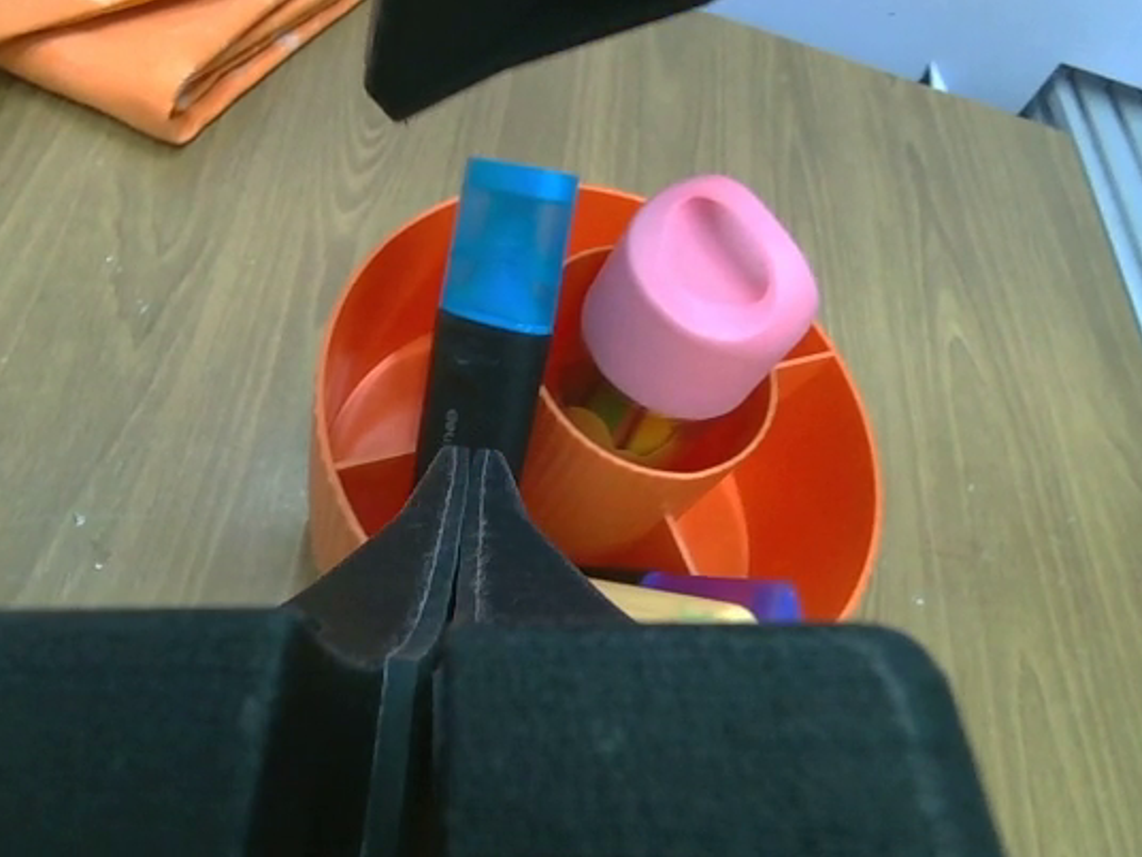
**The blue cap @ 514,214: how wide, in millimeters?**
approximately 23 mm

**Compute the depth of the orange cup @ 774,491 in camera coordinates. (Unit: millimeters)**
approximately 264 mm

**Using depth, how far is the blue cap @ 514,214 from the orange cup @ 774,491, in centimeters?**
approximately 14.7 cm

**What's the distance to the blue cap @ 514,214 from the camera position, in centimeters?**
approximately 16.6 cm

